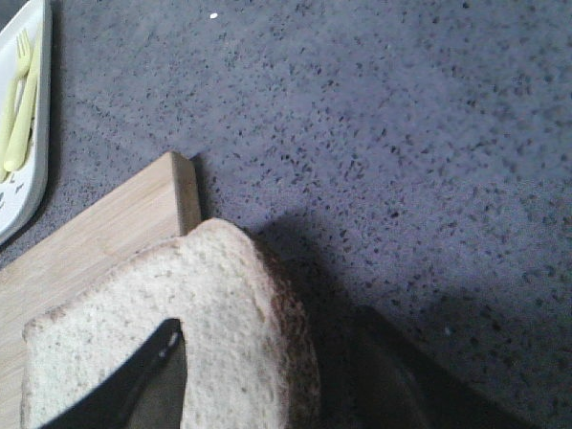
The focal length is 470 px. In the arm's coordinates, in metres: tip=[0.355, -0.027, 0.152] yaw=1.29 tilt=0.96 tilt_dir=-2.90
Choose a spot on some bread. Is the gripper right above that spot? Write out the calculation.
Bread: pixel (237, 325)
Going straight down, the gripper lands at: (366, 368)
Gap right in the picture ≈ -0.029 m
Gap up in the picture ≈ 0.013 m
Picture right, in the arm's axes = (cos(yaw), sin(yaw)) = (cos(1.29), sin(1.29)) = (0.277, 0.961)
Picture up, in the arm's axes = (-sin(yaw), cos(yaw)) = (-0.961, 0.277)
Move = gap right · picture right + gap up · picture up = -0.029 · (0.277, 0.961) + 0.013 · (-0.961, 0.277) = (-0.021, -0.024) m
Goal = tip + move = (0.355, -0.027) + (-0.021, -0.024) = (0.334, -0.051) m
Length of the move = √((-0.021)² + (-0.024)²) = 0.032 m
Lined up (within 0.02 m)? 0.032 ≥ 0.02, so no
